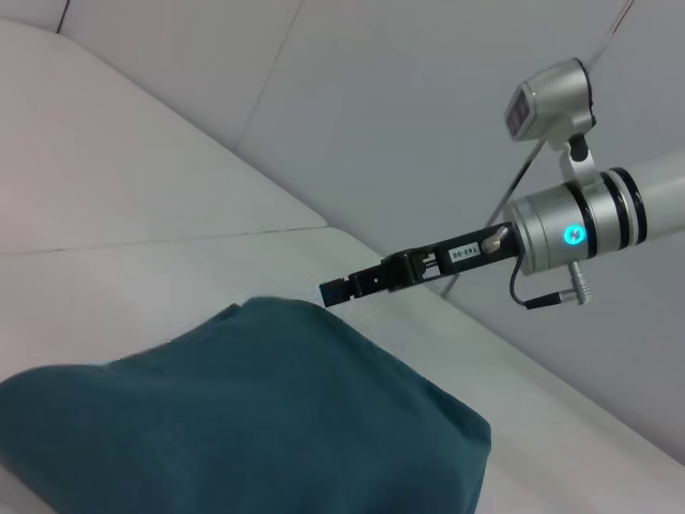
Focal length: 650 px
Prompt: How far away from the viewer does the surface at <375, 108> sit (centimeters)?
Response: 85.9 cm

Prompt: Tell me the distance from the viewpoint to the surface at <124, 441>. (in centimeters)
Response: 34.4 cm

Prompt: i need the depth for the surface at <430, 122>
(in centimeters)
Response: 82.8 cm

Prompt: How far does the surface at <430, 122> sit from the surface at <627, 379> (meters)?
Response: 0.386 m

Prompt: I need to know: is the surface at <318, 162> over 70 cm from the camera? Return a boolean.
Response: true

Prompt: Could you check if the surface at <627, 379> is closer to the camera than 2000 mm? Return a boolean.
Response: true

